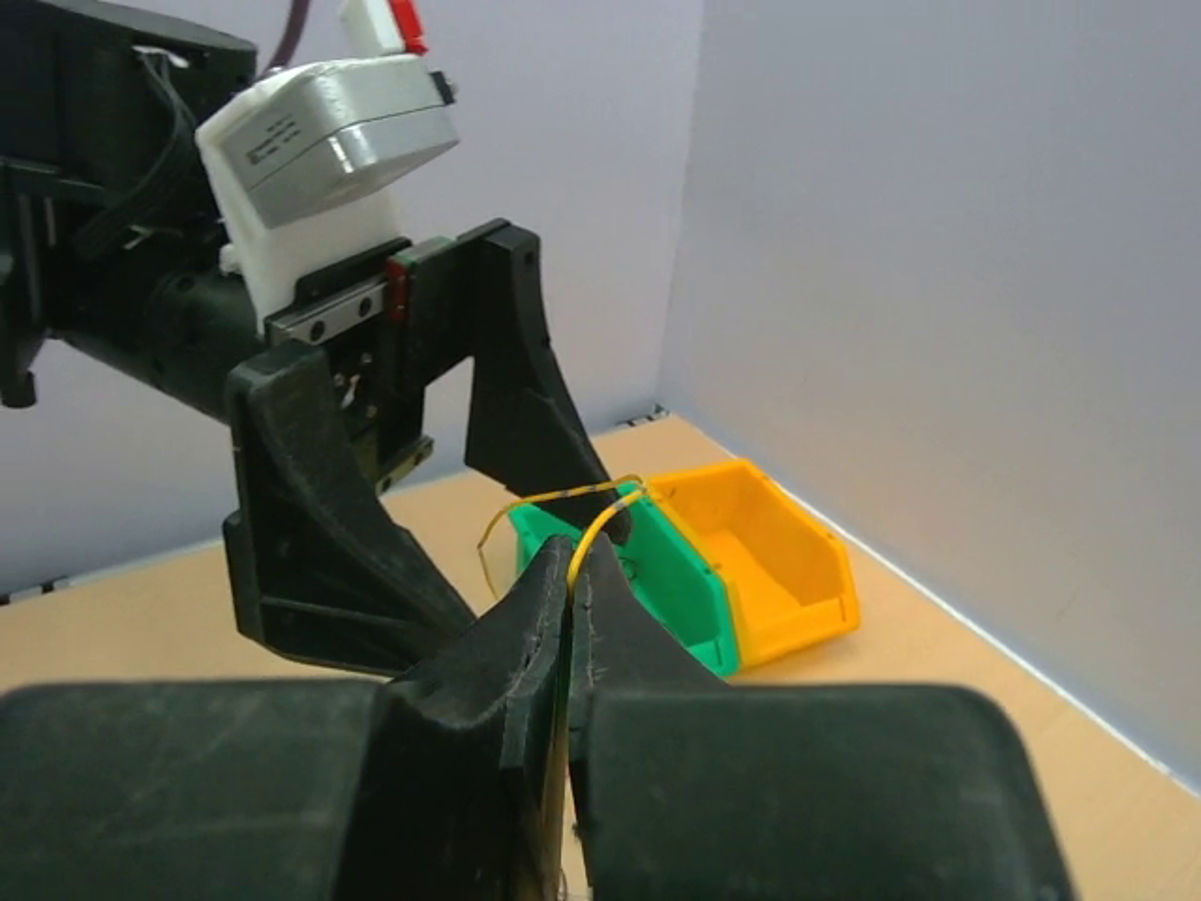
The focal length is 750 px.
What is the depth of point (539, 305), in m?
0.267
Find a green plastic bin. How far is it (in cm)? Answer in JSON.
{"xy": [682, 592], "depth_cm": 58.5}
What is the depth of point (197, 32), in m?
0.219
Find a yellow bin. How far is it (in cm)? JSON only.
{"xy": [781, 564], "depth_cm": 65.8}
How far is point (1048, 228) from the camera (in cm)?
52.5
